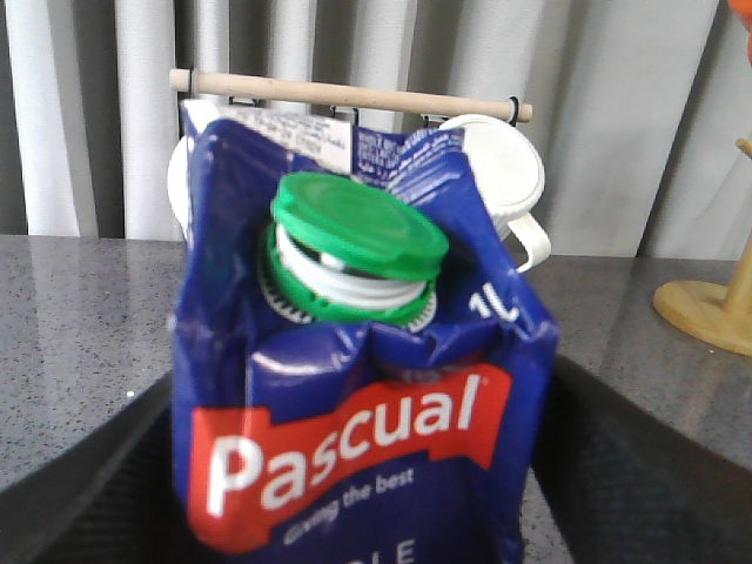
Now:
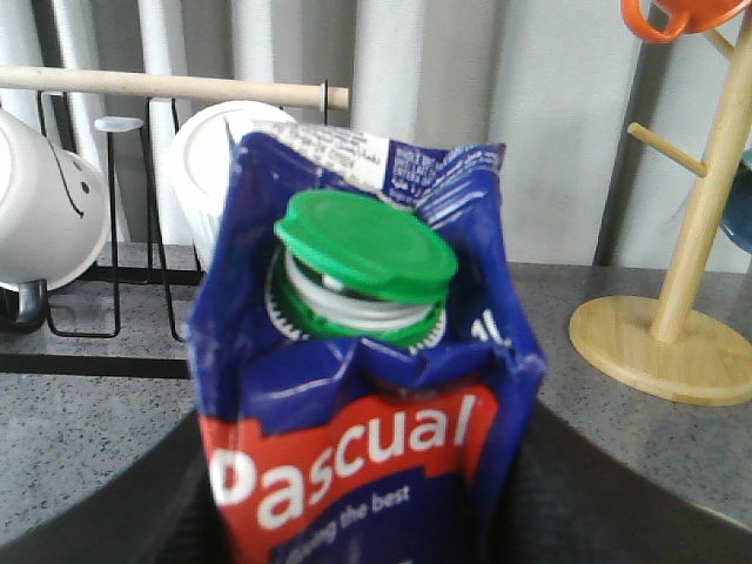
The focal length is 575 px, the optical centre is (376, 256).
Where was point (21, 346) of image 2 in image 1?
hidden
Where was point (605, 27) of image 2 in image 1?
[666, 57]
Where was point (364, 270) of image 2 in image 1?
moved
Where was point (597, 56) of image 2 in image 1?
[658, 81]
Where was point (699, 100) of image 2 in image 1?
[730, 118]
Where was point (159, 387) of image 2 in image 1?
hidden
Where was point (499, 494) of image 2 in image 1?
on the gripper
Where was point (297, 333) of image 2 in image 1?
moved
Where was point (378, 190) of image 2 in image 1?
moved
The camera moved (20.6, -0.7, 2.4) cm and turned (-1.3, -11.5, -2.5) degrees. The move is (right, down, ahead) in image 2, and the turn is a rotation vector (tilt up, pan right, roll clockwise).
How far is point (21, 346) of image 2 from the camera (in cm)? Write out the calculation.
In image 1: hidden, so can't triangulate
Depth by eye ≈ 37.3 cm
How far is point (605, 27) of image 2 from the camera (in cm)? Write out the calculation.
In image 1: (666, 57)
Lens distortion: small
Without the rotation = (666, 57) rotated by (1.3, 11.5, 2.5) degrees = (844, 31)
Parallax in x = 844 − 605 = 239 px
Pixels from centre = 844 − 376 = 468 px
Depth = (focal length × move right − pixels from centre × move ahead) / parallax = (575 × 20.6 − 468 × 2.4) / 239 = (11845 − 1123.2) / 239 = 10721.8 / 239 = 44.9 cm
